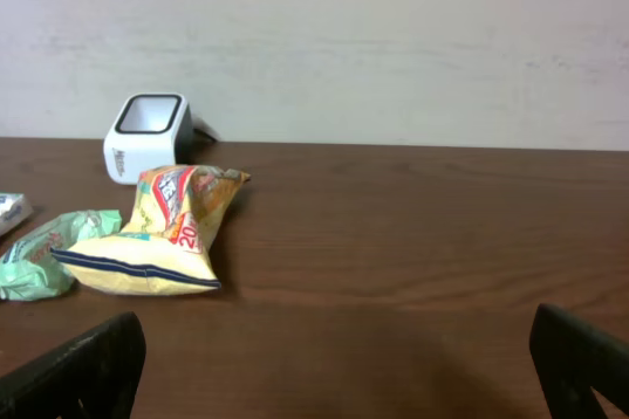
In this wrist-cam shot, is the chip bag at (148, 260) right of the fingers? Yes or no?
no
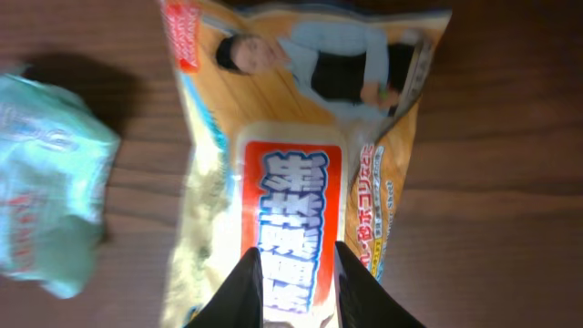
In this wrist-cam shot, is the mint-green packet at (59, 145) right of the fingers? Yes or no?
no
